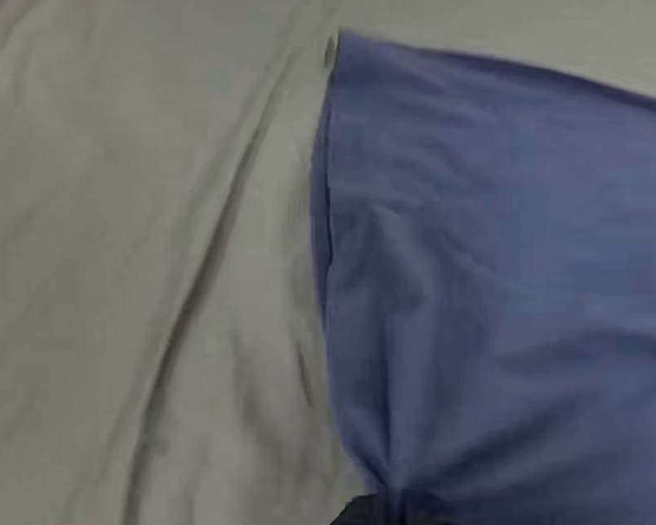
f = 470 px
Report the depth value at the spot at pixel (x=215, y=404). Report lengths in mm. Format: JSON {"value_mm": 183}
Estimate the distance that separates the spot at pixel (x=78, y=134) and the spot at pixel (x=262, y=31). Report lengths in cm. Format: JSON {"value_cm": 16.4}
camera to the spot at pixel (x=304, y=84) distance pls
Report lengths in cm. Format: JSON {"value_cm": 30.7}
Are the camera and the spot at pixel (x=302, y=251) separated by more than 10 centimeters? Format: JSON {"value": true}
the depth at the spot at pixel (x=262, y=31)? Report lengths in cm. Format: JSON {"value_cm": 34.8}
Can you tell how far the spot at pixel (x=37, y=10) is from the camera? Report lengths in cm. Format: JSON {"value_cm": 38.4}
